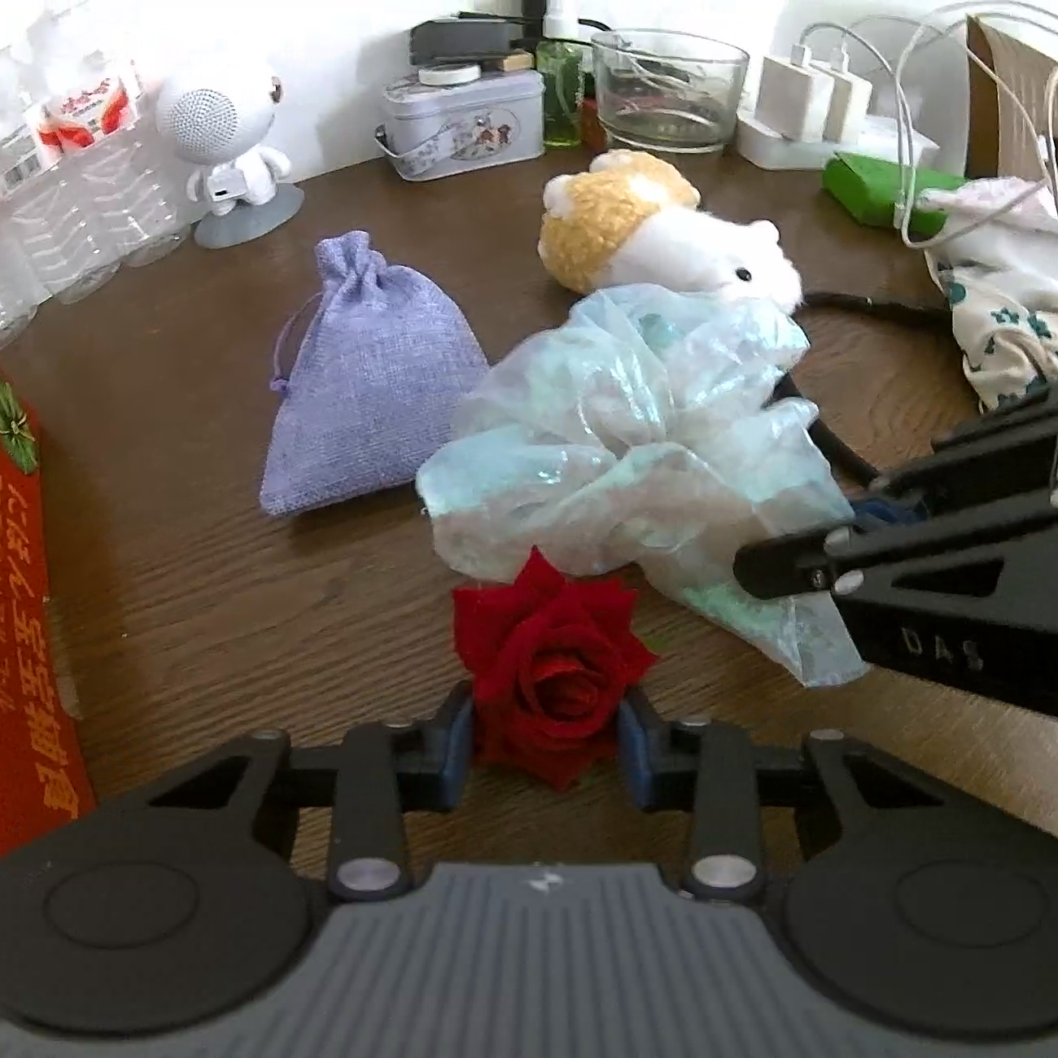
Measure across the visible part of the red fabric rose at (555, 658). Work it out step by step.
True size: about 5.8 cm
Opposite edges: (537, 553), (577, 779)
Size in the image = sqrt((577 - 537)^2 + (779 - 553)^2) = 230 px
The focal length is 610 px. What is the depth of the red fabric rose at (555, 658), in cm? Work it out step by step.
Distance = focal length * true size / size in the image = 610 * 5.8 / 230 = 15.4 cm
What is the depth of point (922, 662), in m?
0.100
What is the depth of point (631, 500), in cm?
16.2
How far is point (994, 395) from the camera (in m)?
0.229
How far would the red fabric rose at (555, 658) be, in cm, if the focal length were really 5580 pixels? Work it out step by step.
Distance = focal length * true size / size in the image = 5580 * 5.8 / 230 = 140.7 cm
